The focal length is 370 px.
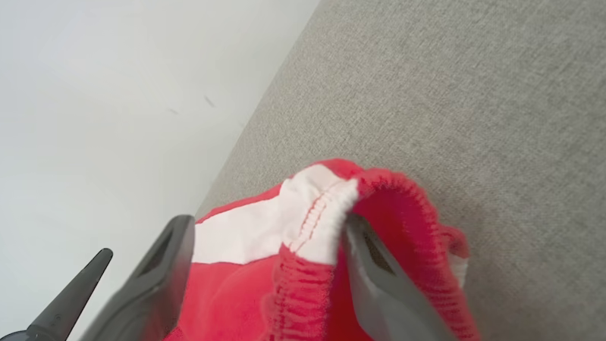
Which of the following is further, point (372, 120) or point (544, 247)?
point (372, 120)

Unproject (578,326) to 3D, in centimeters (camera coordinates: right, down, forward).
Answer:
(7.3, 4.2, 10.0)

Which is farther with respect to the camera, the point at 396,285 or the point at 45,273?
the point at 45,273

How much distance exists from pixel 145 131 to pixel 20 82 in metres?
0.148

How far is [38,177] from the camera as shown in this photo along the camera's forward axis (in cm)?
47.2

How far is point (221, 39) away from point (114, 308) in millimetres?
431

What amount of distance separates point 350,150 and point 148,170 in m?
0.404

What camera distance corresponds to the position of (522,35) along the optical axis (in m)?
0.142

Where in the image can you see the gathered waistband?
(318, 217)

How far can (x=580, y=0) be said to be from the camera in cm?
12.9

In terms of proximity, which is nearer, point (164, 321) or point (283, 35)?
point (164, 321)

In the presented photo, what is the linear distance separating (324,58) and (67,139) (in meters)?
0.377

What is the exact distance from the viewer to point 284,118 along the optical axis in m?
0.276

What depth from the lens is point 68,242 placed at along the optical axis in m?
0.540

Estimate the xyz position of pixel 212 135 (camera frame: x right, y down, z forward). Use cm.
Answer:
(-12.7, -4.9, 51.7)

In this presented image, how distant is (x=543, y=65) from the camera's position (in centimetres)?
13.1

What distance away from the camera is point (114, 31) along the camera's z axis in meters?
0.411

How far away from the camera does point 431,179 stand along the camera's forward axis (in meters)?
0.150
